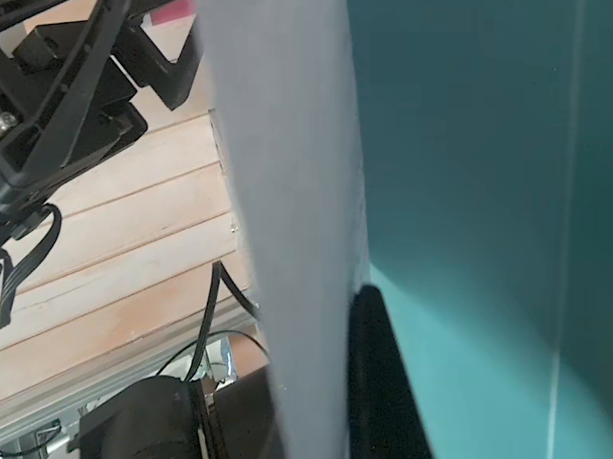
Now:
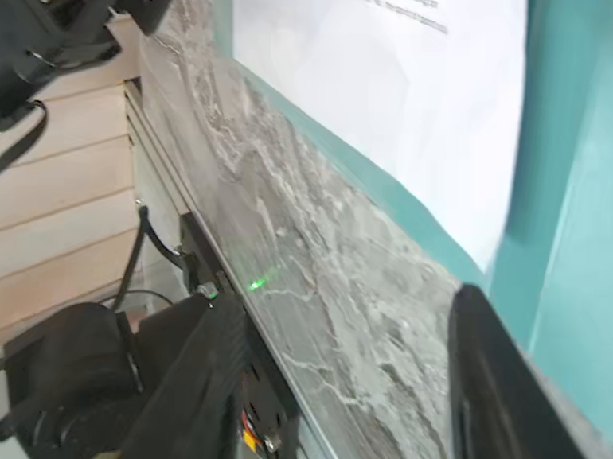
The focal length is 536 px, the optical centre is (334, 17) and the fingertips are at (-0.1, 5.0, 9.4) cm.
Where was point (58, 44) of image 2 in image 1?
[17, 185]
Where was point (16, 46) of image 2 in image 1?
out of view
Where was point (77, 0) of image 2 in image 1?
[32, 131]
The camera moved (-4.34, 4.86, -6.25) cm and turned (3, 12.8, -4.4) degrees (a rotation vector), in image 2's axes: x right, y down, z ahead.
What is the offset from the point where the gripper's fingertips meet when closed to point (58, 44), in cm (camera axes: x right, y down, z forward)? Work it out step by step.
In image 1: (17, 185)
Lens distortion: small
Corrected for the turn = (17, 185) rotated by (-3, -12.8, 4.4) degrees = (-199, 216)
Parallax in x = -199 − 58 = -257 px
Pixels from centre = -199 − 334 = -533 px
Depth = (focal length × move right − pixels from centre × move ahead) / parallax = (536 × (-4.34) − (-533) × (-6.25)) / (-257) = (-2326.24 − 3331.25) / (-257) = -5657.49 / (-257) = 22.0 cm
Right of the camera = (x − centre x) × depth / focal length = (58 − 334) × 22.0 / 536 = -11.3 cm
Down from the camera = (y − centre y) × depth / focal length = (44 − 17) × 22.0 / 536 = 1.1 cm
From the fingertips = (right, down, depth) − fingertips = (-11.3, 1.1, 22.0) − (-0.1, 5.0, 9.4) = (-11.2, -3.9, 12.6) cm
Between the fingers? no
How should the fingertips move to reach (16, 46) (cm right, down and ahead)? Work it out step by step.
In image 1: out of view, so can't triangulate
Depth by eye ≈ 22.8 cm
Right of the camera = (x − centre x) × depth / focal length = (16 − 334) × 22.8 / 536 = -13.5 cm
Down from the camera = (y − centre y) × depth / focal length = (46 − 17) × 22.8 / 536 = 1.2 cm
From the fingertips = (right, down, depth) − fingertips = (-13.5, 1.2, 22.8) − (-0.1, 5.0, 9.4) = (-13.4, -3.8, 13.4) cm
Between the fingers? no
